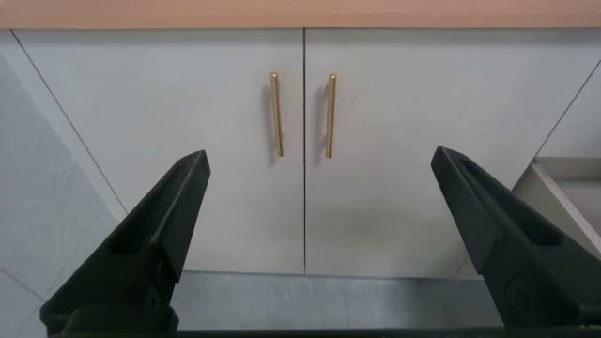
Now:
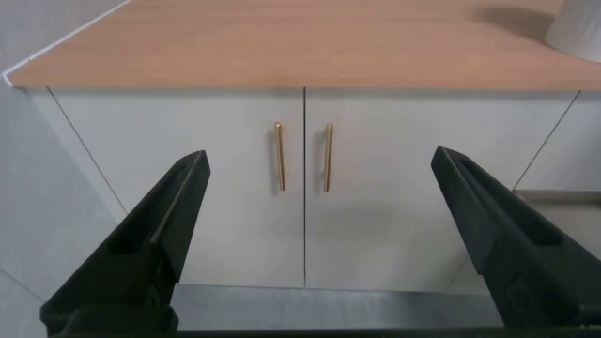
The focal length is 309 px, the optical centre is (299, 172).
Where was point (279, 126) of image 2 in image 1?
[276, 76]
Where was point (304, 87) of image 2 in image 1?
[304, 29]
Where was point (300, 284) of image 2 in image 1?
[300, 271]
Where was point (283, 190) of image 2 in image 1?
[281, 156]
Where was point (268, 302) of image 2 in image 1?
[266, 291]
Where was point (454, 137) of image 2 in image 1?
[470, 93]
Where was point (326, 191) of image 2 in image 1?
[328, 157]
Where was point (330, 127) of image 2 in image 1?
[332, 77]
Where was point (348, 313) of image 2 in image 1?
[351, 301]
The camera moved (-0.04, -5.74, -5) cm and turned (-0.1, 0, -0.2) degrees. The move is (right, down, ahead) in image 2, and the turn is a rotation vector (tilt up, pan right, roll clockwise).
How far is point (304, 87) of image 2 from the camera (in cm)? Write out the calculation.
In image 1: (304, 29)
Lens distortion: small
Corrected for the turn = (304, 29) rotated by (0.1, 0, 0.2) degrees = (305, 28)
Shift in y = 28 - 87 = -59 px
Pixels from centre = 28 - 172 = -144 px
Depth = (focal length · move down - pixels from centre · move ahead) / shift = (309 · (-5.74) - (-144) · (-5)) / (-59) = (-1773.66 - 720) / (-59) = -2493.66 / (-59) = 42.3 cm
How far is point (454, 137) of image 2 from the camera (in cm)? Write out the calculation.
In image 1: (470, 93)
Lens distortion: small
Corrected for the turn = (470, 93) rotated by (0.1, 0, 0.2) degrees = (470, 93)
Shift in y = 93 - 137 = -44 px
Pixels from centre = 93 - 172 = -79 px
Depth = (focal length · move down - pixels from centre · move ahead) / shift = (309 · (-5.74) - (-79) · (-5)) / (-44) = (-1773.66 - 395) / (-44) = -2168.66 / (-44) = 49.3 cm
